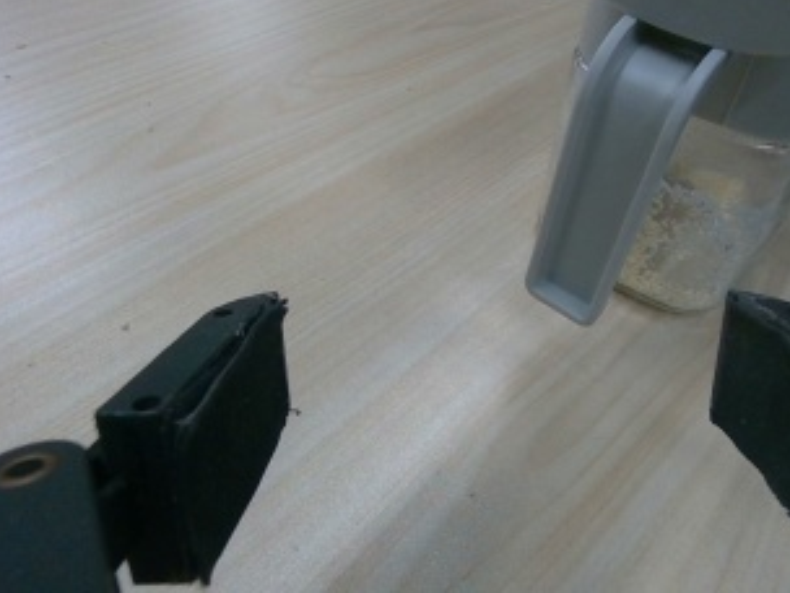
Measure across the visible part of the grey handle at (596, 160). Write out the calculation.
Physical span ≈ 2.3 cm
Opposite edges: (563, 144), (657, 190)
Span in the image = √((657 - 563)² + (190 - 144)²) = 105 px
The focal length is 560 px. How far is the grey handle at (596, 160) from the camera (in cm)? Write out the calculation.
Distance from the camera = focal length × physical span / span in the image = 560 × 2.3 / 105 = 12.3 cm
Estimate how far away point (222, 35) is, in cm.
28.4
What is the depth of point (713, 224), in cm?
15.6
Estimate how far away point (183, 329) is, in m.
0.16
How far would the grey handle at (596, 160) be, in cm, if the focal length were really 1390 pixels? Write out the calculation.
Distance from the camera = focal length × physical span / span in the image = 1390 × 2.3 / 105 = 30.4 cm
